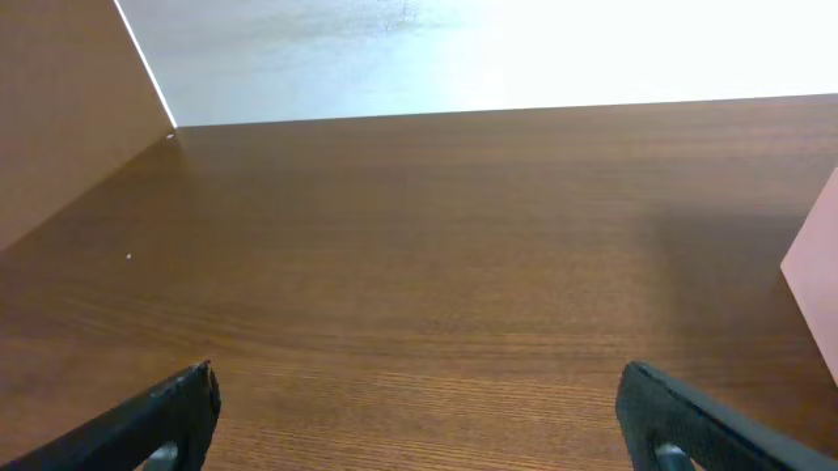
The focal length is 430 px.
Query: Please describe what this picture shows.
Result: The picture shows a mostly bare brown wood-grain surface with a pale panel behind it, a brown panel on the left, part of a pale object at the right edge, and two dark gripper fingers in the foreground.
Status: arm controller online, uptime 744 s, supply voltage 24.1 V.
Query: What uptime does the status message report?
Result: 744 s
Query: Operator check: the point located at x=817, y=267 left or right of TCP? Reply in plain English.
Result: The point located at x=817, y=267 is positioned to the gripper's right.
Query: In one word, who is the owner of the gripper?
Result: Unknown
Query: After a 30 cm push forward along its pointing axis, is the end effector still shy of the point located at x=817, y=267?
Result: No.
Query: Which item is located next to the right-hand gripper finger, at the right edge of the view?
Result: A pale, flat-sided object is next to it, only partly in view.
